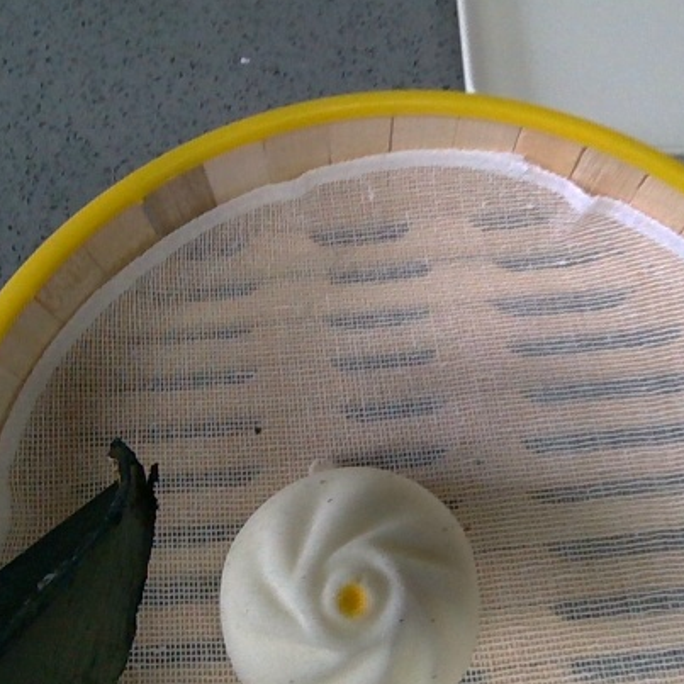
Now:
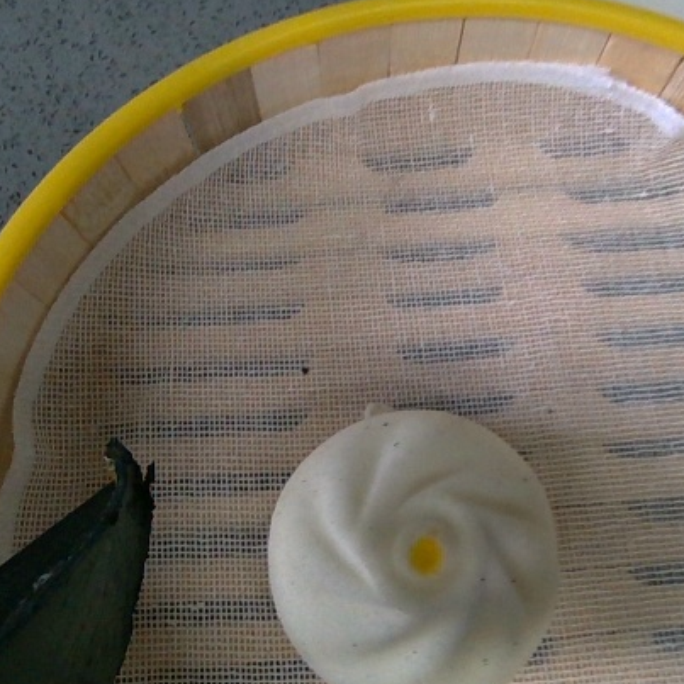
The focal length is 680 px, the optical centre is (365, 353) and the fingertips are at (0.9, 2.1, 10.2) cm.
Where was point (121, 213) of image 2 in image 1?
[89, 292]
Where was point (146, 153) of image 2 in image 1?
[111, 241]
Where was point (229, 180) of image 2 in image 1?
[189, 258]
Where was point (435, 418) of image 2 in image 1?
[367, 474]
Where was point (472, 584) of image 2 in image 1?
[393, 625]
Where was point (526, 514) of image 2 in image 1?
[446, 560]
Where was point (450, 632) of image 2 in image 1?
[375, 668]
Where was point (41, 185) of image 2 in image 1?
[18, 277]
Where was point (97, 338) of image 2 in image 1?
[69, 405]
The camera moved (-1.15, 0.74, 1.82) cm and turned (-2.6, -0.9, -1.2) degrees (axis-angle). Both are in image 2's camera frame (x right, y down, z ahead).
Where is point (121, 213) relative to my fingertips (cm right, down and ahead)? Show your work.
Same point in image 1: (89, 292)
Lens distortion: small
Without the rotation = (89, 292) rotated by (2.6, 0.9, 1.2) degrees = (102, 256)
Shift in y = 256 - 213 = 43 px
Pixels from centre = 256 - 353 = -97 px
Depth = (focal length * move down - pixels from centre * move ahead) / shift = (680 * 0.74 - (-97) * 1.82) / 43 = (503.2 - (-176.54)) / 43 = 679.74 / 43 = 15.8 cm
Right of the camera = (x - centre x) * depth / focal length = (121 - 365) * 15.8 / 680 = -5.7 cm
Down from the camera = (y - centre y) * depth / focal length = (213 - 353) * 15.8 / 680 = -3.3 cm
From the fingertips = (right, down, depth) - fingertips = (-5.7, -3.3, 15.8) - (0.9, 2.1, 10.2) = (-6.6, -5.4, 5.6) cm
Between the fingers? no
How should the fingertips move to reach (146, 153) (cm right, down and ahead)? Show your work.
Same point in image 1: (111, 241)
Lens distortion: small
Without the rotation = (111, 241) rotated by (2.6, 0.9, 1.2) degrees = (124, 205)
Shift in y = 205 - 153 = 52 px
Pixels from centre = 205 - 353 = -148 px
Depth = (focal length * move down - pixels from centre * move ahead) / shift = (680 * 0.74 - (-148) * 1.82) / 52 = (503.2 - (-269.36)) / 52 = 772.56 / 52 = 14.9 cm
Right of the camera = (x - centre x) * depth / focal length = (146 - 365) * 14.9 / 680 = -4.8 cm
Down from the camera = (y - centre y) * depth / focal length = (153 - 353) * 14.9 / 680 = -4.4 cm
From the fingertips = (right, down, depth) - fingertips = (-4.8, -4.4, 14.9) - (0.9, 2.1, 10.2) = (-5.7, -6.5, 4.7) cm
Between the fingers? no
